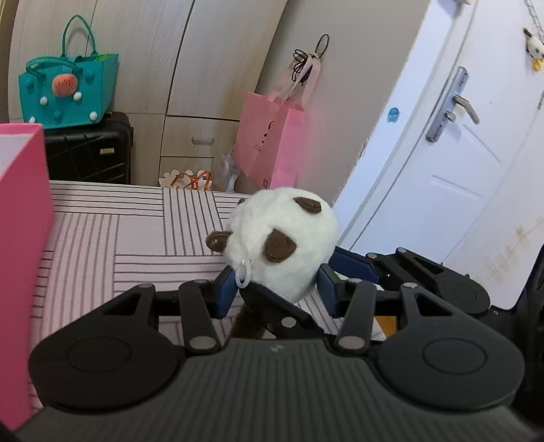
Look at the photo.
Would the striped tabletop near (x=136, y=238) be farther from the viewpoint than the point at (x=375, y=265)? Yes
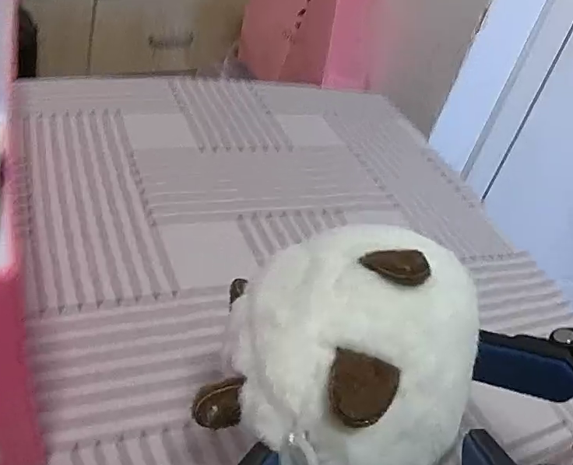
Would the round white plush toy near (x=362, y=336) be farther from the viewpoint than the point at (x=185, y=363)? No
